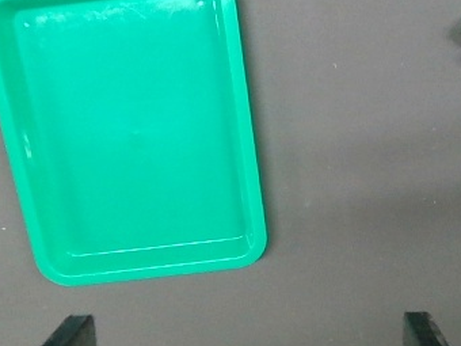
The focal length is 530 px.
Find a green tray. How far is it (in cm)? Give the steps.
Pixel: (239, 91)
Edges: (4, 142), (249, 110)
Span in the image = √((249 − 4)² + (142 − 110)²) = 247 px
Physical span ≈ 26.4 cm
Distance = focal length × physical span / span in the image = 530 × 26.4 / 247 = 56.6 cm
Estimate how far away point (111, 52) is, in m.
0.562
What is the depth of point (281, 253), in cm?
62.4
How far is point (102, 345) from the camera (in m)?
0.651
